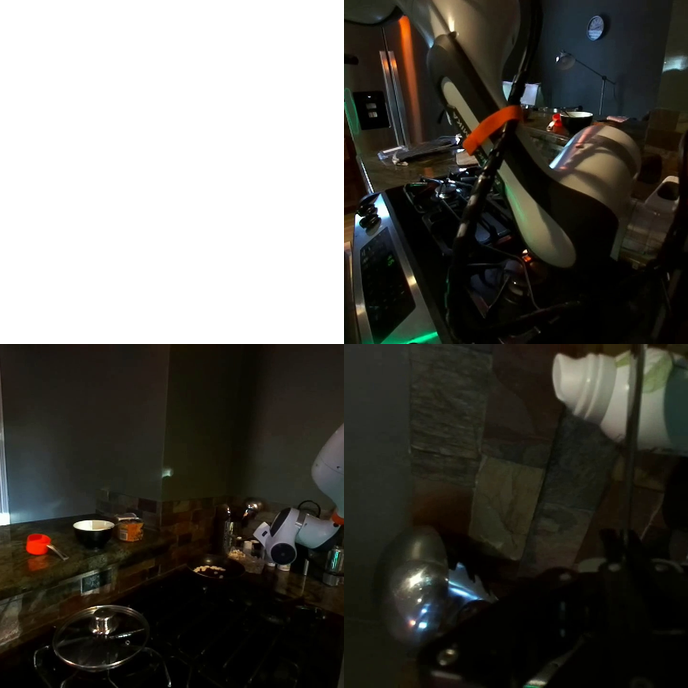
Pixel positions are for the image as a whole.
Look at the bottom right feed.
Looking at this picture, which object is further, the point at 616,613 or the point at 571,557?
the point at 571,557

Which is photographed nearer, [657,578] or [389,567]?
[657,578]

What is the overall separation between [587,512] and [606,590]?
179mm

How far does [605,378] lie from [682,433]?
4.8 cm

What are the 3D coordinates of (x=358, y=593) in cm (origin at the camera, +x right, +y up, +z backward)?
(-16.8, -8.4, -39.8)

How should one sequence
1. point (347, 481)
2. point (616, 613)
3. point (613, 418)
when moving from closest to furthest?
1. point (616, 613)
2. point (613, 418)
3. point (347, 481)

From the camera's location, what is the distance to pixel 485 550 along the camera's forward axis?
1.018 feet

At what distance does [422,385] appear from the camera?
0.226 metres

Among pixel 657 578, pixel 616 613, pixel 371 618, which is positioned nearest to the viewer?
pixel 616 613

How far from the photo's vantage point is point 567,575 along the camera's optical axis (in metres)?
0.119

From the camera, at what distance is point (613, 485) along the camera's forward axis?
26.1 cm

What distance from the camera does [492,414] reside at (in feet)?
0.755

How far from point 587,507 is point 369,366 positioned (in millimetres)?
177

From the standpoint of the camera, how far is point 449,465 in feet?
0.860

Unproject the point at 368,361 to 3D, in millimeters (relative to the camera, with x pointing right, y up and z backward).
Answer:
(-90, 95, -227)

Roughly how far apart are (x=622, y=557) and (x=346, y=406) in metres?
0.213

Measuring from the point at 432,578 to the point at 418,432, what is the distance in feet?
0.334

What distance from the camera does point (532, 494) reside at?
27.1 cm

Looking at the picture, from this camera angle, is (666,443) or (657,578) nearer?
(657,578)

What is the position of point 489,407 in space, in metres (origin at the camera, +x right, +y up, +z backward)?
(-0.016, 0.069, -0.227)

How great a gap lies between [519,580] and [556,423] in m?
0.172

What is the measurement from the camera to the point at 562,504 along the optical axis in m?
0.276

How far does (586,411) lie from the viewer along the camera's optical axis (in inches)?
7.04
